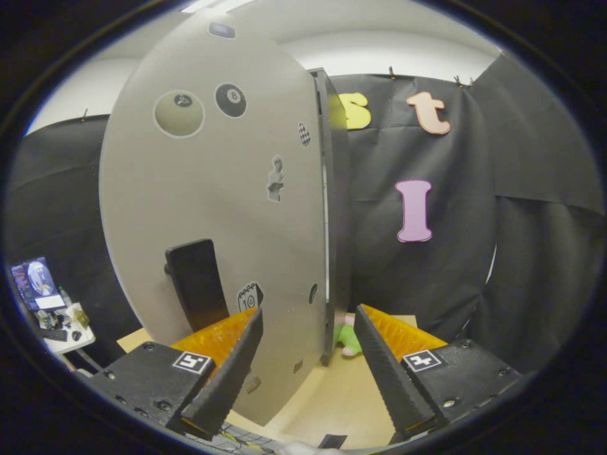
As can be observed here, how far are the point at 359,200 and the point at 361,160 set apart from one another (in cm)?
20.6

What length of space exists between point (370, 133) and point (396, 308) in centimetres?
99.2

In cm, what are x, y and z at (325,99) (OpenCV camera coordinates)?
(4.5, -29.5, 33.9)

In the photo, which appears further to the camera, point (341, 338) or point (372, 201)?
point (372, 201)

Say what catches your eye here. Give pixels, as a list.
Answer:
- shoe cabinet door (219, 208)
- counter (333, 404)
- glossy black handle (196, 284)

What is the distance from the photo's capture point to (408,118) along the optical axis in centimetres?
73.1

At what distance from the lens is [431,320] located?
86.3 centimetres

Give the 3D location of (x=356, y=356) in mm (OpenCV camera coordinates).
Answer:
(183, 503, 564)

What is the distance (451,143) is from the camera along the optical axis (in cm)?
68.6

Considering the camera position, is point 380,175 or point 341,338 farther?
point 380,175

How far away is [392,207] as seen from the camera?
0.85 meters

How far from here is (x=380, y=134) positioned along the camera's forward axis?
0.80 m

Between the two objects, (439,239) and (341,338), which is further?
(439,239)

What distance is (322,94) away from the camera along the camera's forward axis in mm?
336

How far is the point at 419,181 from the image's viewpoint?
782 millimetres

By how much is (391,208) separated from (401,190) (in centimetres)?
10.4

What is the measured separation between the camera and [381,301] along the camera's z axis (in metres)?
0.94

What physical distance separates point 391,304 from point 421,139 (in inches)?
36.43
